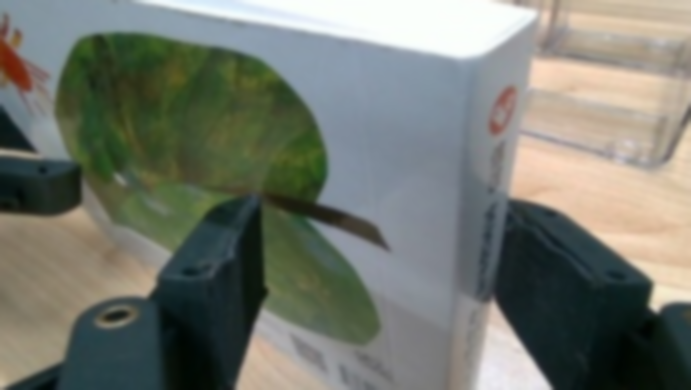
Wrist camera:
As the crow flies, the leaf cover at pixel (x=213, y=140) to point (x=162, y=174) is 1.7 inches.
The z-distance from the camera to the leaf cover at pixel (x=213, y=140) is 3.7 inches.
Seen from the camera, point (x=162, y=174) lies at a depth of 5.0 inches.
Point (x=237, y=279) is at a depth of 3.2 inches.
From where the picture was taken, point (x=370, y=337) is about 4.1 inches away.
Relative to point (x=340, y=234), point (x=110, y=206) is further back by 4.0 inches.
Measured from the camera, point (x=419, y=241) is 2.9 inches away.
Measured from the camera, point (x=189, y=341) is 2.8 inches away.
